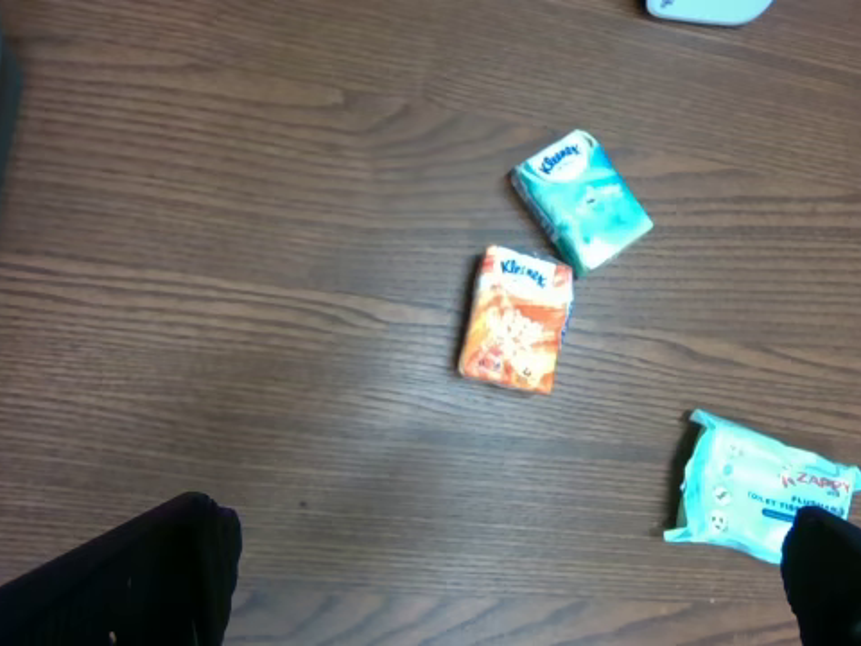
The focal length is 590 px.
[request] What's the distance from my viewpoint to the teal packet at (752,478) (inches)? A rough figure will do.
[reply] 14
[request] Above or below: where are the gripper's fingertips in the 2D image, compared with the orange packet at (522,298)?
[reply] below
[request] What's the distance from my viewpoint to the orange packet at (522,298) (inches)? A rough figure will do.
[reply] 13
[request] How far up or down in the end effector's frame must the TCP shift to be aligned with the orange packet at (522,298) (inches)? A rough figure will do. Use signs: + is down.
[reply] 2
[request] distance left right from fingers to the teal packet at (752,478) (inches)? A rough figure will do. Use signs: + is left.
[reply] -6
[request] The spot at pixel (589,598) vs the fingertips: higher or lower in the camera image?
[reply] lower
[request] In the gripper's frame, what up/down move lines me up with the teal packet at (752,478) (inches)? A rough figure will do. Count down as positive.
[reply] 6
